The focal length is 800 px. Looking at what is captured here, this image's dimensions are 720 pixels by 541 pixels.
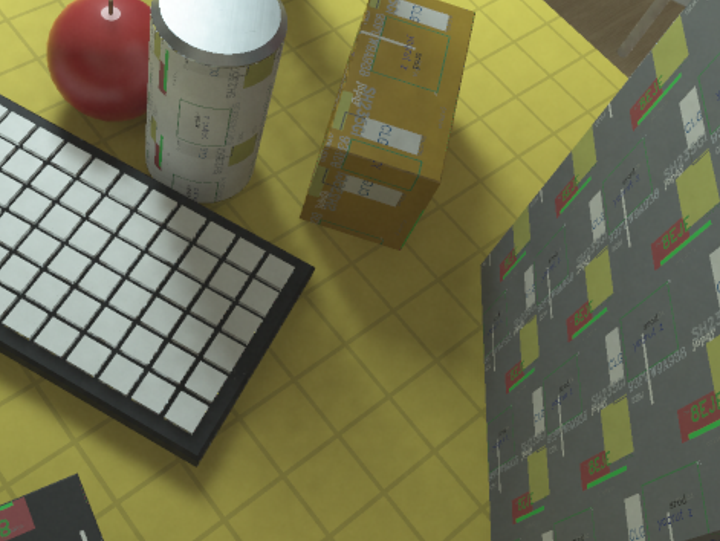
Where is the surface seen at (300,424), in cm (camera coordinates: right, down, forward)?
(-3.2, 8.1, 41.8)

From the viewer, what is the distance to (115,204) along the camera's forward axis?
0.43 meters

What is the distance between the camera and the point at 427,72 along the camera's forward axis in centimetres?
46.4

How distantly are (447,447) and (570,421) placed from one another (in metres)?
0.09

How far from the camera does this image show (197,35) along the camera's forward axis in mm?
368

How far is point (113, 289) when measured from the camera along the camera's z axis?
16.22 inches

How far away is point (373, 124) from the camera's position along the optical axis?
0.44 m

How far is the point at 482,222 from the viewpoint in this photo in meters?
0.51

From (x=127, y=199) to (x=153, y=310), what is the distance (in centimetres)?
7.1

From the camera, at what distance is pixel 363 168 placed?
0.43 meters

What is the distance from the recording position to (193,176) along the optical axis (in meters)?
0.44

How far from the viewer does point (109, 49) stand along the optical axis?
0.43 m

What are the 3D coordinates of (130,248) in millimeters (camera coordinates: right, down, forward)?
(-124, -12, 423)

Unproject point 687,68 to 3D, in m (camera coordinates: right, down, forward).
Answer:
(0.121, -0.076, 0.318)
